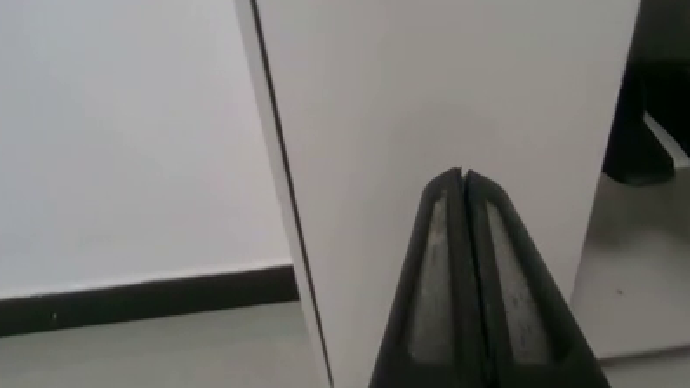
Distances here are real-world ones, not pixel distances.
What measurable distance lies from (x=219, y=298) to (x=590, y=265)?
0.510 metres

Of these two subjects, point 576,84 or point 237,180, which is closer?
point 576,84

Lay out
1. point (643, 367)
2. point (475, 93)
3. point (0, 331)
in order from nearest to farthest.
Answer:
point (475, 93) < point (643, 367) < point (0, 331)

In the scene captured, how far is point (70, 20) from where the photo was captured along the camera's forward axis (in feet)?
2.004

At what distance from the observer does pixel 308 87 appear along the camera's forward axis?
0.348 m

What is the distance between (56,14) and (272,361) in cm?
47.3

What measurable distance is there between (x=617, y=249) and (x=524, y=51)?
0.447m

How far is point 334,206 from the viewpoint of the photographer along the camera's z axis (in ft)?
1.333

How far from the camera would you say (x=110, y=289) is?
82.1 centimetres

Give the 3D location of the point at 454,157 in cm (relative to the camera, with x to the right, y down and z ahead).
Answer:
(7.7, -2.5, 39.3)

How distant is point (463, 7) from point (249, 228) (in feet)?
1.695

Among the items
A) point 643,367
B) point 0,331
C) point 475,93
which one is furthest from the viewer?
point 0,331

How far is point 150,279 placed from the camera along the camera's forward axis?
0.821 m

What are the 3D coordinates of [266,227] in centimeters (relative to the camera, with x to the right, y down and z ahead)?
(-10.1, 4.4, 78.0)

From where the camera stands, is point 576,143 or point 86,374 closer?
point 576,143

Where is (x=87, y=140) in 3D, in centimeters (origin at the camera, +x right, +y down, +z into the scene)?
(-28.9, -6.1, 69.3)

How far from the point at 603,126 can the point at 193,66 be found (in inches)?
17.18

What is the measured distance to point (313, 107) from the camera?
1.169 feet

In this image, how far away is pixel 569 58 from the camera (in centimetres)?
35.5

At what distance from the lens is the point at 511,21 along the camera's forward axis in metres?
0.337

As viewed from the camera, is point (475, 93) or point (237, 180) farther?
point (237, 180)

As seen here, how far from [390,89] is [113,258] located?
575mm

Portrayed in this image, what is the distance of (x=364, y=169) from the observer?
0.390 m
